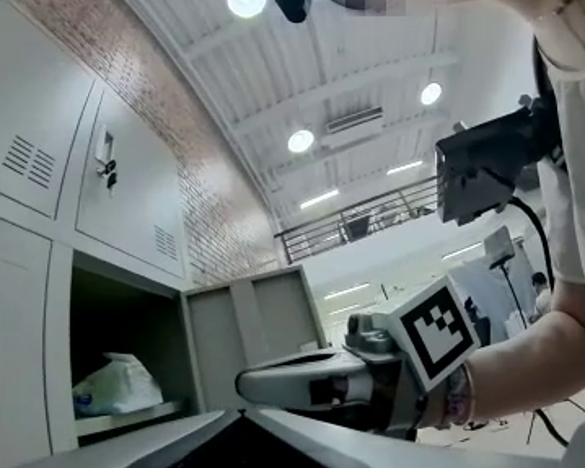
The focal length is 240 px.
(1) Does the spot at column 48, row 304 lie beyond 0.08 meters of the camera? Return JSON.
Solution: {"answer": true}
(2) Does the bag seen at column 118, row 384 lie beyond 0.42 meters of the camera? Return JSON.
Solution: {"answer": false}
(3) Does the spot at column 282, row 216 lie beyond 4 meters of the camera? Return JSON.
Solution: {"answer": true}
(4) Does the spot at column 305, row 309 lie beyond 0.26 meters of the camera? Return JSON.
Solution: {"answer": true}
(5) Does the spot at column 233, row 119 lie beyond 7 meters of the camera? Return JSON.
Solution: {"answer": false}
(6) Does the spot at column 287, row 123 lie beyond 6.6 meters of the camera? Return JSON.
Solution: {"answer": false}
